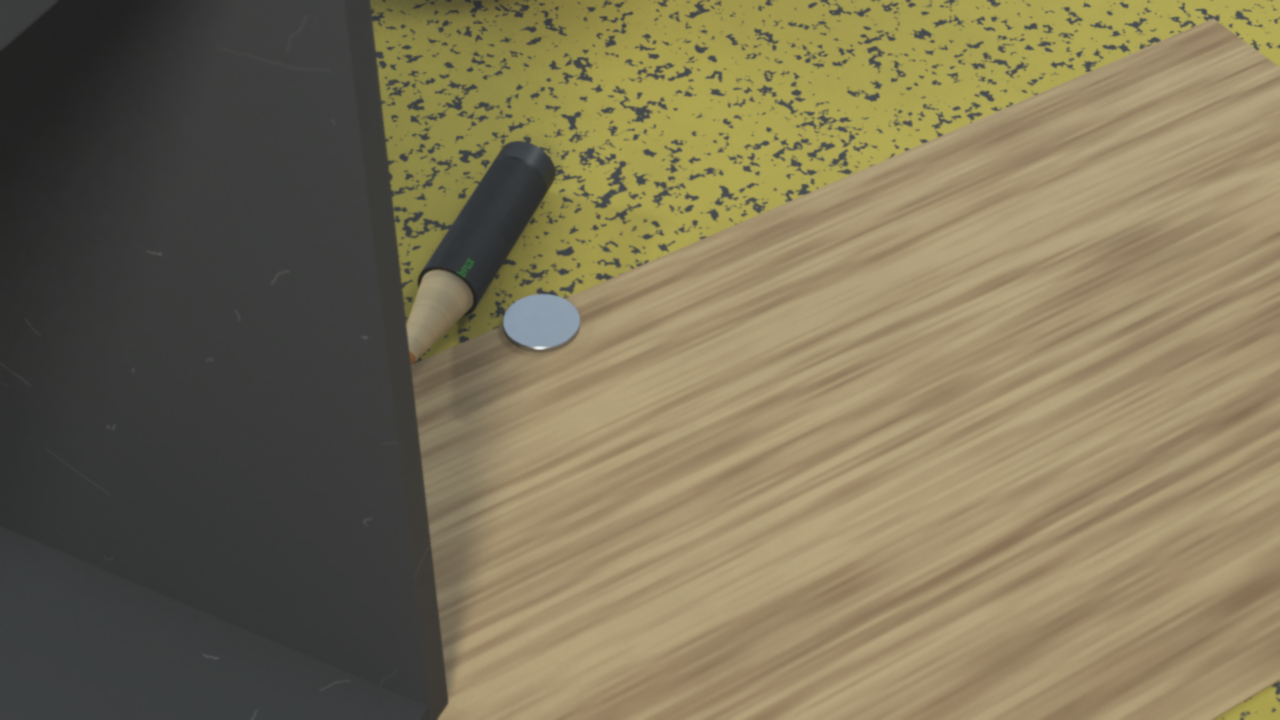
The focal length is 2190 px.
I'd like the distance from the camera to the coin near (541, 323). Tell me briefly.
Estimated at 610 mm.
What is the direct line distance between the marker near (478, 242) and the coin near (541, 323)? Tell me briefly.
approx 29 mm
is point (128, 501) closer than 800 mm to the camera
yep
